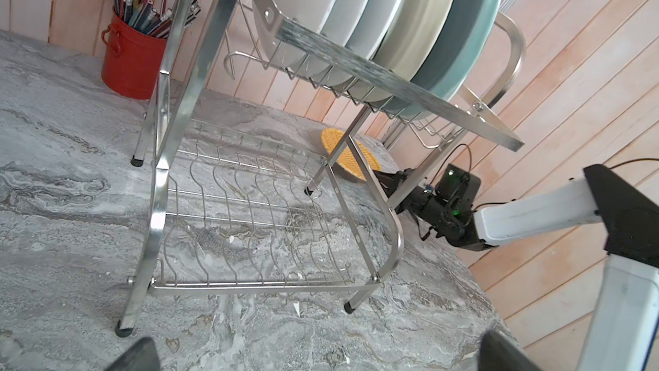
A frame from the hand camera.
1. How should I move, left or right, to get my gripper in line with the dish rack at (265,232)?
Left.
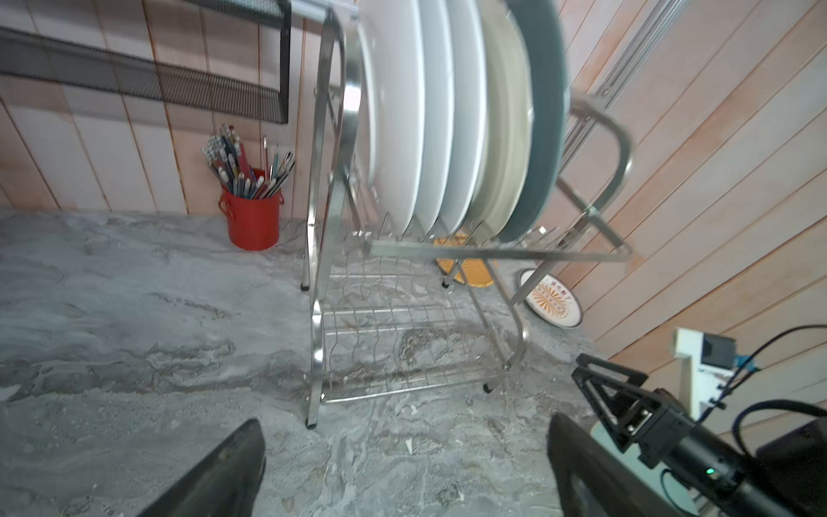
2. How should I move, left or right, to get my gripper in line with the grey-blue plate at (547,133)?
Right.
